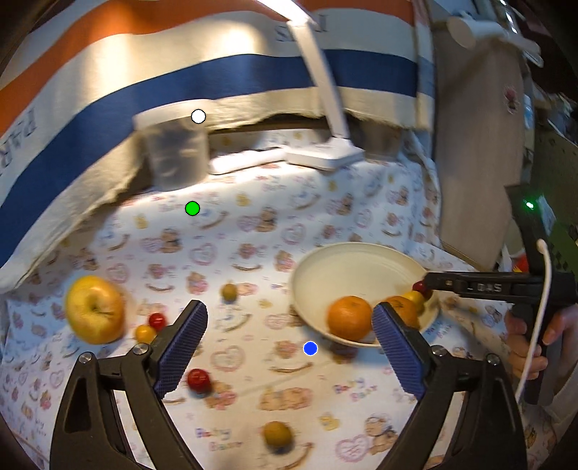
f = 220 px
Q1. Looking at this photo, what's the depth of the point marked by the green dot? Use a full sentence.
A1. The camera sees the point marked by the green dot at a depth of 24.9 centimetres.

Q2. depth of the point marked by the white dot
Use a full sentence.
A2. The estimated depth of the point marked by the white dot from the camera is 22.2 centimetres.

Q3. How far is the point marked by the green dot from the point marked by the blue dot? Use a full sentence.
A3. Going straight from the point marked by the green dot to the point marked by the blue dot covers 21.2 centimetres.

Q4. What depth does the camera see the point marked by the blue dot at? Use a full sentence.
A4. Measured from the camera, the point marked by the blue dot is 21.8 centimetres away.

